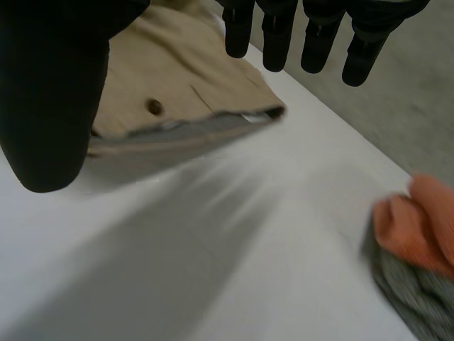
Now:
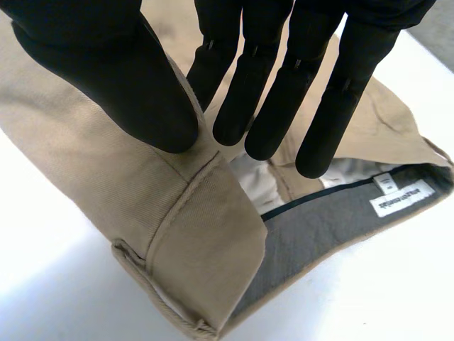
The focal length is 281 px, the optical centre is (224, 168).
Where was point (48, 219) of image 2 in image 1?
out of view
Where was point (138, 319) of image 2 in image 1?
out of view
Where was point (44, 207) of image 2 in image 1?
out of view
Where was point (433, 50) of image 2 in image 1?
[293, 74]
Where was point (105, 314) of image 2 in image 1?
out of view
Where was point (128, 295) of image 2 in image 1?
out of view
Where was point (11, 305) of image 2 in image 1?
out of view
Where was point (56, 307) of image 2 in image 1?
out of view
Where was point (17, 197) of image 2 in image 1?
out of view
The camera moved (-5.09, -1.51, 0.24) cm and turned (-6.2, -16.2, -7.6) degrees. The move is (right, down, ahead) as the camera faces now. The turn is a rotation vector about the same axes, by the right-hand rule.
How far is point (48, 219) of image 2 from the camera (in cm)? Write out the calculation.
In image 1: out of view, so can't triangulate
Depth by eye ≈ 16.1 cm
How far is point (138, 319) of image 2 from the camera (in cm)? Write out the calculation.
In image 1: out of view, so can't triangulate
Depth by eye ≈ 14.9 cm
